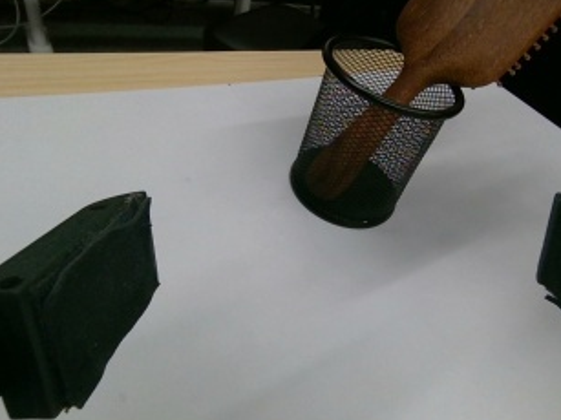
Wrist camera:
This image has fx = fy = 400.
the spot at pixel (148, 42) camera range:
170.6 cm
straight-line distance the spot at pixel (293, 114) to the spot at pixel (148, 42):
158.2 cm
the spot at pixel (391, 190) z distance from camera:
25.5 cm
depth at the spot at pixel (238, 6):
165.9 cm
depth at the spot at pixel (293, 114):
35.7 cm
